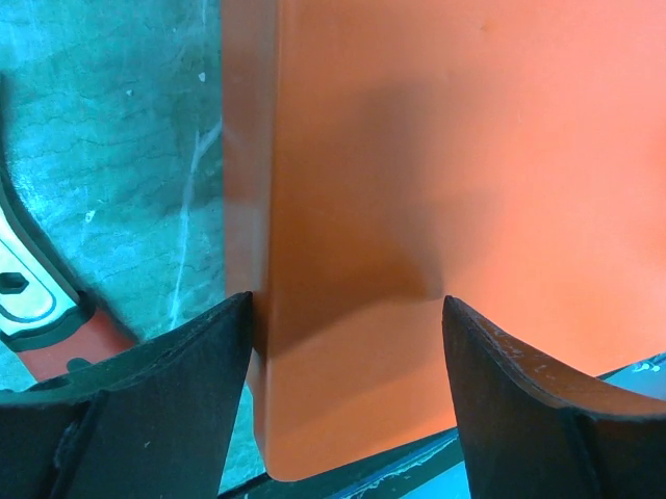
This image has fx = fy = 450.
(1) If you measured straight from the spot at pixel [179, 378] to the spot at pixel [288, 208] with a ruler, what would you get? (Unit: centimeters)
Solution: 5.0 cm
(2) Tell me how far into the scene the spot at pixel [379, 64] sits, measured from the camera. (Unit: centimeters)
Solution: 11.1 cm
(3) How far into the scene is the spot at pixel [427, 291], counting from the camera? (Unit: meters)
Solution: 0.150 m
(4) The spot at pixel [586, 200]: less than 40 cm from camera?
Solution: yes
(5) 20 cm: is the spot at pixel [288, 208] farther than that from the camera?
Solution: no
